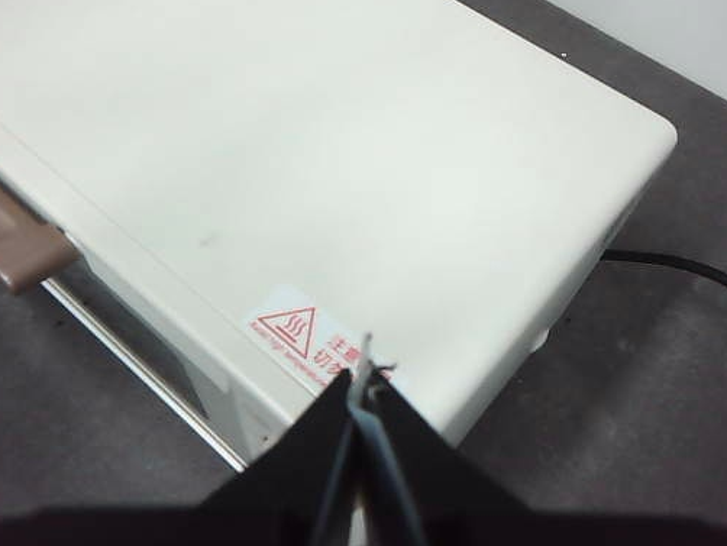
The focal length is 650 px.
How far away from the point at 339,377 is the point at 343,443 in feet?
0.082

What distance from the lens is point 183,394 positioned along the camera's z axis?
0.326 m

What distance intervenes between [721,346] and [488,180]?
287 mm

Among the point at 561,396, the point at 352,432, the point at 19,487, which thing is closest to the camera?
the point at 352,432

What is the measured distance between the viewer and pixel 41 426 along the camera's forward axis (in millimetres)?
389

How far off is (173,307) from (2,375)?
0.253 metres

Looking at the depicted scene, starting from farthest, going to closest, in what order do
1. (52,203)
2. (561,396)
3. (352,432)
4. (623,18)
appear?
1. (623,18)
2. (561,396)
3. (52,203)
4. (352,432)

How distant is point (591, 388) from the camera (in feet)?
1.392

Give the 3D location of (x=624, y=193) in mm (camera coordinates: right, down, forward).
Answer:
(102, -31, 255)

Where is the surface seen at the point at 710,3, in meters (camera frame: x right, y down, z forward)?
(0.280, -0.218, 0.526)

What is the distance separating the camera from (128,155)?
240mm

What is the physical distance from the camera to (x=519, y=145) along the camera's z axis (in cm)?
26.0

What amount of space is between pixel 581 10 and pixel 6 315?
1.771 feet

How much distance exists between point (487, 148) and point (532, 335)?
2.99 inches

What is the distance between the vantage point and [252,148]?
247 millimetres

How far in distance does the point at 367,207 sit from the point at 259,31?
0.101 meters

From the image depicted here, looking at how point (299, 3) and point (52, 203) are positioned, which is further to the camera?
point (299, 3)

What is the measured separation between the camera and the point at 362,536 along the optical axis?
171 millimetres

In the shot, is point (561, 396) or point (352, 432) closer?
point (352, 432)

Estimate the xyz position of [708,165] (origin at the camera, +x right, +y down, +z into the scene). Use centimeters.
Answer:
(27.7, -8.6, 52.5)

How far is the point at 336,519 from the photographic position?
9.8 cm

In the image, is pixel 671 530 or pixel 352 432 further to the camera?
pixel 352 432

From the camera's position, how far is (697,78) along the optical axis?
576 millimetres
